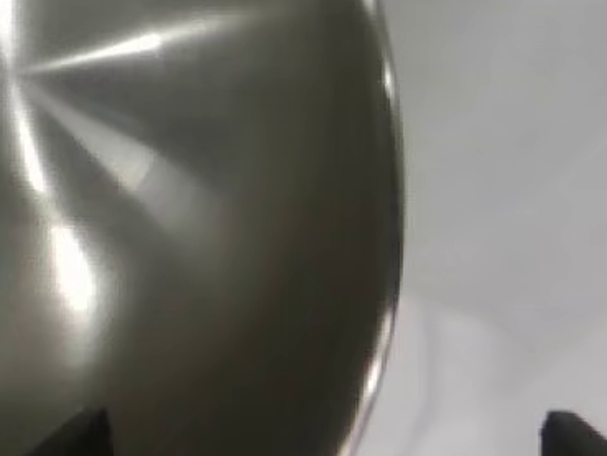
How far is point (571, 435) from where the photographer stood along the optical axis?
11.0 cm

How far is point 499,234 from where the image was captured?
23.8cm

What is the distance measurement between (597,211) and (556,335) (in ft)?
0.13

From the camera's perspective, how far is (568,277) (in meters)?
0.24

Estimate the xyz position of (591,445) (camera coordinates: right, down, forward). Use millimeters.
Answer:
(37, 28, 107)

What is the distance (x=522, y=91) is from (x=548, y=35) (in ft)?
0.05

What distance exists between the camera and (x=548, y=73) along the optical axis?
0.22m

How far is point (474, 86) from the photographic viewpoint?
0.747 feet

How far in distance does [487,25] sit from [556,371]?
0.335 feet

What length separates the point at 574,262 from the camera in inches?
9.27

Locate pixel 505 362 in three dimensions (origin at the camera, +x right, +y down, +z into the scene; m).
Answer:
(0.061, 0.040, 0.250)

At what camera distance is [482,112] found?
229 millimetres

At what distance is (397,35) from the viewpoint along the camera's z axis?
22.9cm

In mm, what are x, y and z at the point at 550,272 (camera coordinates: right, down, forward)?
(70, 13, 238)

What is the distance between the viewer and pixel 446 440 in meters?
0.26
